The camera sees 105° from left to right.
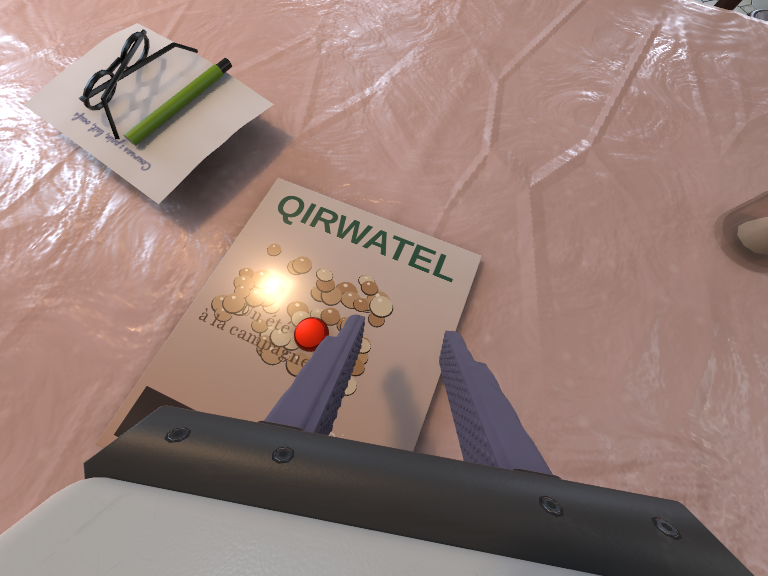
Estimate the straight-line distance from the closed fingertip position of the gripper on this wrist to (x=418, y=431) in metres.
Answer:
0.09

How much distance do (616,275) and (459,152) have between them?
21.7 centimetres

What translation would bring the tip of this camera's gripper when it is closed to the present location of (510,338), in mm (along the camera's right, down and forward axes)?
(107, 12, 74)

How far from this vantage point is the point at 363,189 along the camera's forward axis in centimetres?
33.2

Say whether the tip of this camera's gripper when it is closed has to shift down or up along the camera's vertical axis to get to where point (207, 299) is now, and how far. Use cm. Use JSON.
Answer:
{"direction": "up", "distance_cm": 2.5}

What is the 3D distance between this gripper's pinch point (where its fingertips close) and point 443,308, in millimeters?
86

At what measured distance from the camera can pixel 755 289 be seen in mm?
302

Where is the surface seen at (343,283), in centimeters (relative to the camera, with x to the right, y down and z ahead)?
(-3.9, -0.4, 28.4)

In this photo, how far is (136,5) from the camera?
434mm

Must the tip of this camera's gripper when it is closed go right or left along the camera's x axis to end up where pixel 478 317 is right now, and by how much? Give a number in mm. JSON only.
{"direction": "right", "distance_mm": 79}

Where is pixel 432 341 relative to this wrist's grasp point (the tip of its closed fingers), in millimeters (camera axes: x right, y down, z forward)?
(31, 13, 62)

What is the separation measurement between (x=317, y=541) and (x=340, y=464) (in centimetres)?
1.7

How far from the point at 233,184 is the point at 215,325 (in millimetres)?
164

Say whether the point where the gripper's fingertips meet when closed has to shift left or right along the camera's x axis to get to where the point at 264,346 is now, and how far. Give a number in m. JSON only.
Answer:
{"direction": "left", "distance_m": 0.119}

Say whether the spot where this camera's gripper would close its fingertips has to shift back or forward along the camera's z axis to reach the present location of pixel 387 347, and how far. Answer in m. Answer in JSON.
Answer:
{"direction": "forward", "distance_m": 0.059}

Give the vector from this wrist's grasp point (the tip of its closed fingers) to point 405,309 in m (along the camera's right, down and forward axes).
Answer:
(0.007, -0.015, 0.072)

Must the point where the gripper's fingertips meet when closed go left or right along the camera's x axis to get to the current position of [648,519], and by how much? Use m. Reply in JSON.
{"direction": "right", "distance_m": 0.044}

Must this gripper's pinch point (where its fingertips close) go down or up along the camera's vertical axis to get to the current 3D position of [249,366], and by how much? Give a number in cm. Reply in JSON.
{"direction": "down", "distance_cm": 3.3}

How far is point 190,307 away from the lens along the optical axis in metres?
0.27

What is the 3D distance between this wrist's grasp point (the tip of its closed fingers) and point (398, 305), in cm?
7.5
